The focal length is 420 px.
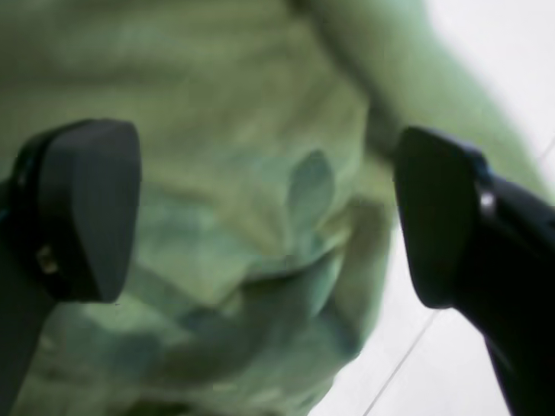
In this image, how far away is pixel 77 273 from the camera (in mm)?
79

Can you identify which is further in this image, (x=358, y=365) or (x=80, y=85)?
(x=358, y=365)

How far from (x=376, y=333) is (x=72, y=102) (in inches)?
7.55

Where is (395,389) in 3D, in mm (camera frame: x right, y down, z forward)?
(67, 103, 246)

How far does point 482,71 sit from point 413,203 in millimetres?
172

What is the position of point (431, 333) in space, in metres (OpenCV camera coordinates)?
(0.088, 0.072, 0.246)

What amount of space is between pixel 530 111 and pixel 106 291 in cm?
24.3

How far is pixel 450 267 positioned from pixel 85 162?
0.070 meters

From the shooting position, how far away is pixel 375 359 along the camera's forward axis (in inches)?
9.48

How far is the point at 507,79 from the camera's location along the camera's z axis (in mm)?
231

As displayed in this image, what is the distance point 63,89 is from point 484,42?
0.210m

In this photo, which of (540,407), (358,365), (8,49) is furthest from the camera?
(358,365)

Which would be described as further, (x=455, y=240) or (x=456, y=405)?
(x=456, y=405)

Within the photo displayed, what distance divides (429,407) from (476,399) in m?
0.031

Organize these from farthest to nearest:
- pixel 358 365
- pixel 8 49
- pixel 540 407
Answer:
pixel 358 365 > pixel 8 49 > pixel 540 407

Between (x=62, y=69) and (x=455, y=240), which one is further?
(x=62, y=69)

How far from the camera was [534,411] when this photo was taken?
6.7 centimetres

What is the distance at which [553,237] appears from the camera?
0.064 metres

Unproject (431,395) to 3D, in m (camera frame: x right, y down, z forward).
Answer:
(0.089, 0.108, 0.252)

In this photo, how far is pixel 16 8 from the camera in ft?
0.478

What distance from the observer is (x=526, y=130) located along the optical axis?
238 mm

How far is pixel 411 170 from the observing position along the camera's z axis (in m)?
0.094

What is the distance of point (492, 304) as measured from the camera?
0.073 m
